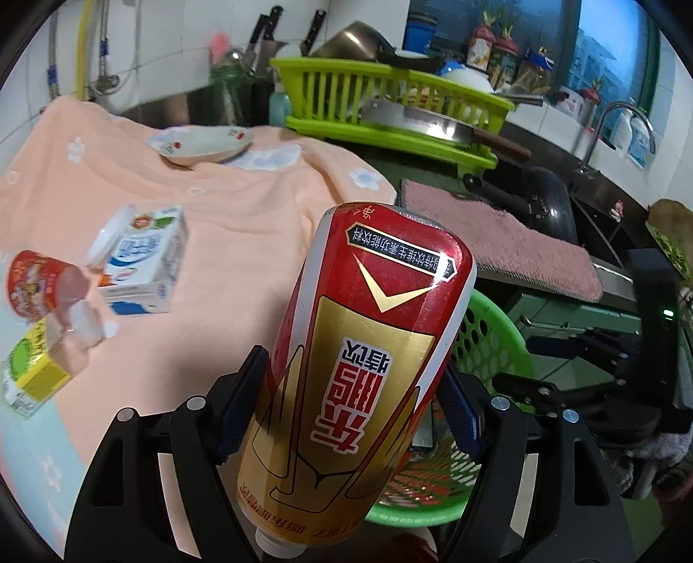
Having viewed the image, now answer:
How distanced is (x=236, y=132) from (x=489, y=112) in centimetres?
47.0

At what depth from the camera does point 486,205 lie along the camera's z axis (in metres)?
0.373

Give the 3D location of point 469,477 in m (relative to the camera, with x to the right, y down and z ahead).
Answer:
(0.120, 0.196, 0.191)

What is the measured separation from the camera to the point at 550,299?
333mm

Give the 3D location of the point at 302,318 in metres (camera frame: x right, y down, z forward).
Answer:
(-0.015, 0.013, 0.088)

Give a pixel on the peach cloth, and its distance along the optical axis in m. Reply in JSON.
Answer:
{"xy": [243, 241], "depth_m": 0.249}

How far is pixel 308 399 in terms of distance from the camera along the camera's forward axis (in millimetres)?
83

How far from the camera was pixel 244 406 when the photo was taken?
0.082m

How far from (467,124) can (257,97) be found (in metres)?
0.463

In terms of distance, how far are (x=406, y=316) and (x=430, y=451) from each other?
0.329 m

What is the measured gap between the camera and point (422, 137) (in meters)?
0.393

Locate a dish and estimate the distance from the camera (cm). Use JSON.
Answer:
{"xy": [199, 145], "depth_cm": 41.5}

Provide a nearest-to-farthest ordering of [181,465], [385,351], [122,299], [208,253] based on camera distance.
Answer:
[181,465] < [385,351] < [122,299] < [208,253]

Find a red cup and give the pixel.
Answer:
(39, 280)

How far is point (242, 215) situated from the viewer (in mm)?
272

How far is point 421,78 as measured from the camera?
0.305 m

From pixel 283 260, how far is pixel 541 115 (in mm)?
828

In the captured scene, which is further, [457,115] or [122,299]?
[457,115]

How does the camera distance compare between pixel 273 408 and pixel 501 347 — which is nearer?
pixel 273 408

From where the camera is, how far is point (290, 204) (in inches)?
10.73
